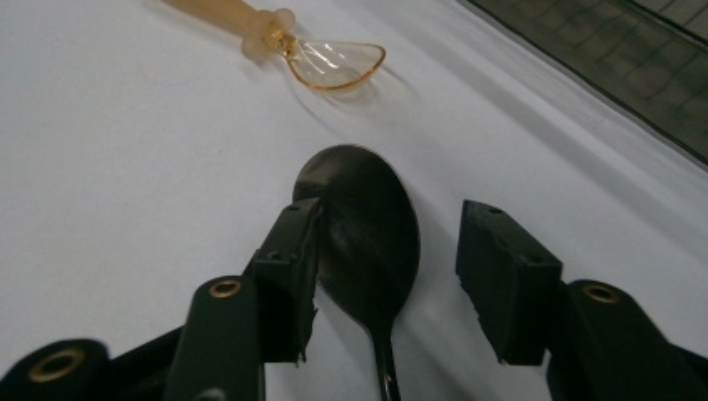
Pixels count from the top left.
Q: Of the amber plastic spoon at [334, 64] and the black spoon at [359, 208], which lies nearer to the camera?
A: That's the black spoon.
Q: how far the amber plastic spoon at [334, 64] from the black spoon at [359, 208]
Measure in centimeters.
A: Close to 7.6cm.
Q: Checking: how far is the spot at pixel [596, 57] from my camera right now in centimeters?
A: The depth is 12.4cm.
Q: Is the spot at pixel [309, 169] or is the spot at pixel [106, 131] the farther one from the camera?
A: The spot at pixel [106, 131] is the farther one.
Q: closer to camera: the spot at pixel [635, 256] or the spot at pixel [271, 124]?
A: the spot at pixel [635, 256]
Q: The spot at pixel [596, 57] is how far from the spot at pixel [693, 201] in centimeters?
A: About 5.6cm apart.
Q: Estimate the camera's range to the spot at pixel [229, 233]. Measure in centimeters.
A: That's 11.8cm.
